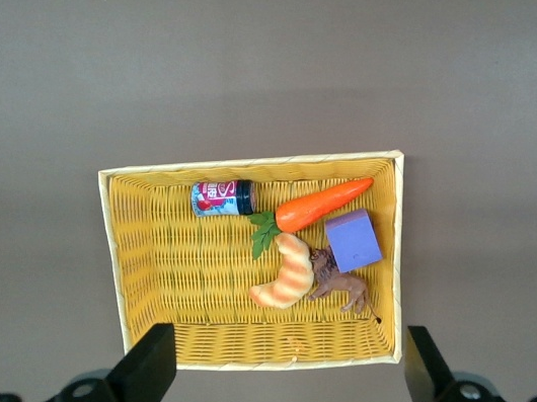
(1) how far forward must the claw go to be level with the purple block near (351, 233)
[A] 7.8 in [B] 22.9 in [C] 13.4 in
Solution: [C] 13.4 in
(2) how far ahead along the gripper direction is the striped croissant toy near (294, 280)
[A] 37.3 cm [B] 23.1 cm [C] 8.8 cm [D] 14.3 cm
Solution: [A] 37.3 cm
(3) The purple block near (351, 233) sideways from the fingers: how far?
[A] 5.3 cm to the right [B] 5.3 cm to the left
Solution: [A] 5.3 cm to the right
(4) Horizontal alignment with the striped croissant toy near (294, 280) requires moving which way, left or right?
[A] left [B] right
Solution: [A] left
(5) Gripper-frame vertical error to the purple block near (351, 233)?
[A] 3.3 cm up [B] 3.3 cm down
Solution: [B] 3.3 cm down
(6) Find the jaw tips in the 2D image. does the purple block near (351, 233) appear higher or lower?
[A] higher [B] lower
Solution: [A] higher
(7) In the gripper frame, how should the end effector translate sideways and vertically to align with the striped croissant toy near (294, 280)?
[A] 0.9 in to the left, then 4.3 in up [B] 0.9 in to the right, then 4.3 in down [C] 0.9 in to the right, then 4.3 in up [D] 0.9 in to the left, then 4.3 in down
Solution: [D] 0.9 in to the left, then 4.3 in down
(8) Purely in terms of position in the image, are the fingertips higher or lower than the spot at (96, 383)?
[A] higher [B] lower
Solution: [A] higher
